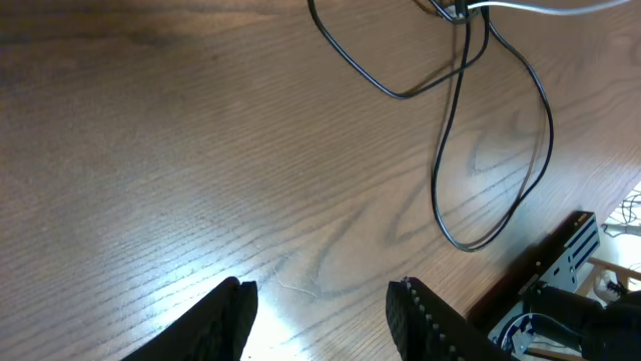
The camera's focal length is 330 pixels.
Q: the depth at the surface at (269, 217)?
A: The camera is 26.4 centimetres from the surface at (269, 217).
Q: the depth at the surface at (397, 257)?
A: The camera is 33.2 centimetres from the surface at (397, 257).
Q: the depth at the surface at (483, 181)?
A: The camera is 39.4 centimetres from the surface at (483, 181).
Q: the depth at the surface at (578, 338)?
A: The camera is 35.4 centimetres from the surface at (578, 338).
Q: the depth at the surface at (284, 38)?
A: The camera is 26.3 centimetres from the surface at (284, 38).
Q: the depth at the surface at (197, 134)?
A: The camera is 23.4 centimetres from the surface at (197, 134).
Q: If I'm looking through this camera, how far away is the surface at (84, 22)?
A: The camera is 19.9 centimetres from the surface at (84, 22).
